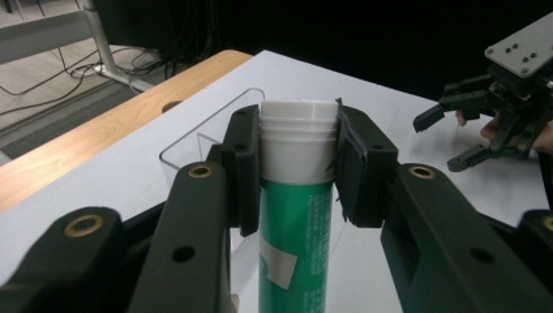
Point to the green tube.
(298,228)

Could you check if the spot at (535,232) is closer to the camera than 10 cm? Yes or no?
yes

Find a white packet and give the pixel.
not in the image

